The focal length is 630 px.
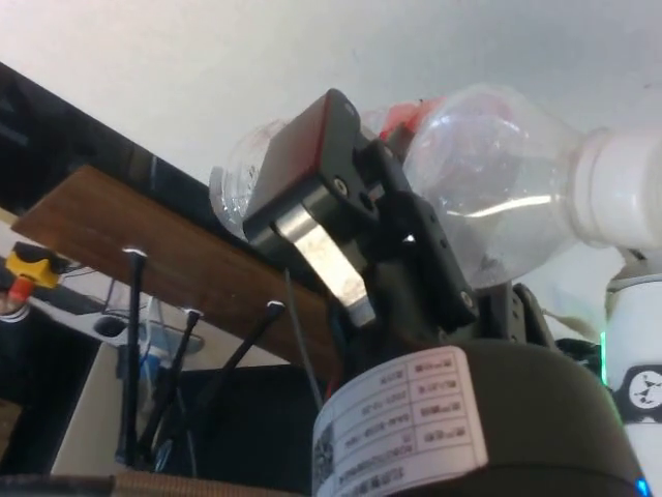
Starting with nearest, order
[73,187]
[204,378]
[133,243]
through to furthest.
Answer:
[73,187] → [133,243] → [204,378]

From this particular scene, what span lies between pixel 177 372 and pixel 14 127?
701 millimetres

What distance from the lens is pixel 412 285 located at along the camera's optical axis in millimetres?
197

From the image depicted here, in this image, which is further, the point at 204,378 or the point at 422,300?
the point at 204,378

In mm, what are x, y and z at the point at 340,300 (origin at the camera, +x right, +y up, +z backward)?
(2, -13, -196)

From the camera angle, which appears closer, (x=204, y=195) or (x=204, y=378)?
(x=204, y=195)

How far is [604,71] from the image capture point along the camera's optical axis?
17.52 inches

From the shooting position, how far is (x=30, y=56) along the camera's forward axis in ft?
1.932

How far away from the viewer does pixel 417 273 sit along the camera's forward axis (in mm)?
201

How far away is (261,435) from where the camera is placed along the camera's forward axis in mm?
1588

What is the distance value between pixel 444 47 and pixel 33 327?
1528 millimetres

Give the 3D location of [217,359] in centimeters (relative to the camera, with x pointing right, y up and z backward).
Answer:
(-31.3, -27.3, -171.5)

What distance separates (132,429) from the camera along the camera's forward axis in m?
1.055

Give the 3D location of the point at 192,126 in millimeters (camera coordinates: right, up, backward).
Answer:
(-140, 132, -630)

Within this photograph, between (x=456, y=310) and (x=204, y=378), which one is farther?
(x=204, y=378)

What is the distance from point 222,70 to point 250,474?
123.1 centimetres

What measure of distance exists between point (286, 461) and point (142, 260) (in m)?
0.670

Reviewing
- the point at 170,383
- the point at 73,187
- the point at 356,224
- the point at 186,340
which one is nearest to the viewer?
the point at 356,224

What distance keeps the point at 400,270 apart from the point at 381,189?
29 mm

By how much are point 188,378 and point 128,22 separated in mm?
1419

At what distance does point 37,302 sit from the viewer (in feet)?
5.093

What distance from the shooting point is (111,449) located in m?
1.312

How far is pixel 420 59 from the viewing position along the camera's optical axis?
1.563 feet
